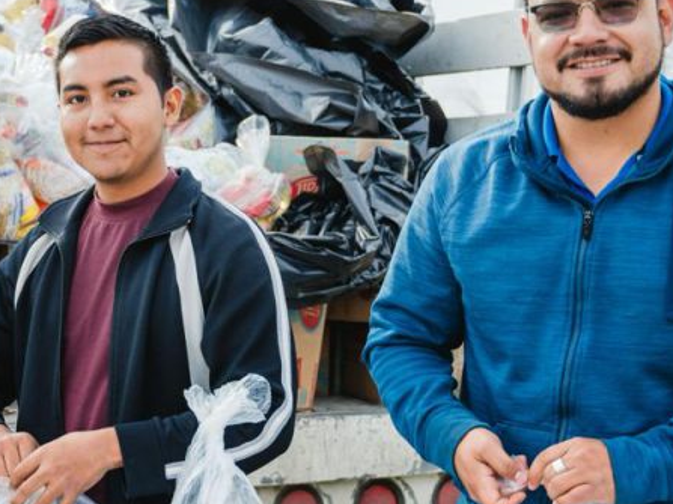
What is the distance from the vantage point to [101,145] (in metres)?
2.39

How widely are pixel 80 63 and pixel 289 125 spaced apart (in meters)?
2.12

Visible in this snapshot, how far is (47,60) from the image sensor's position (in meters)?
4.25

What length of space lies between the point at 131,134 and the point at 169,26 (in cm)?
244

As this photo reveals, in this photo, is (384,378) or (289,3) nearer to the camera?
(384,378)

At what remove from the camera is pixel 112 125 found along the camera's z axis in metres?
2.38

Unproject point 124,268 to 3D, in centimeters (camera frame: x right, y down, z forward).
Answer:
(-36, 3, 240)

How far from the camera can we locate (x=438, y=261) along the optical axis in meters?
2.26

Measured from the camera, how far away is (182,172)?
2.49m

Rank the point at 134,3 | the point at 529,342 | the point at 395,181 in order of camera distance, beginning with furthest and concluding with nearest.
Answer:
1. the point at 134,3
2. the point at 395,181
3. the point at 529,342

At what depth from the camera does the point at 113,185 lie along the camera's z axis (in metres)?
2.45

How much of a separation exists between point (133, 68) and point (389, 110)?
2.44m

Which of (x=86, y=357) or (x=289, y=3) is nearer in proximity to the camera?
(x=86, y=357)

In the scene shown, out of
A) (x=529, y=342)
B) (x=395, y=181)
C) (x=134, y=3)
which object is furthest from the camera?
(x=134, y=3)

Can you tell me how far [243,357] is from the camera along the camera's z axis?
7.64 feet

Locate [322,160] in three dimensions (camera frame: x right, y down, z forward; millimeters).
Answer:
(-41, -267, 4151)

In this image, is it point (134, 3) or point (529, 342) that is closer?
point (529, 342)

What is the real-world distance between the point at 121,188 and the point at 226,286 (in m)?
0.27

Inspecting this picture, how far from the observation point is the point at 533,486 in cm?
198

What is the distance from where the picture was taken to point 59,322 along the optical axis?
2428 mm

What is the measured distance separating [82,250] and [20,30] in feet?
8.41

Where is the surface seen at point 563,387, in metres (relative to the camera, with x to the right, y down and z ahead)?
(0.33, 0.20, 2.09)

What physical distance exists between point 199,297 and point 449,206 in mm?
446
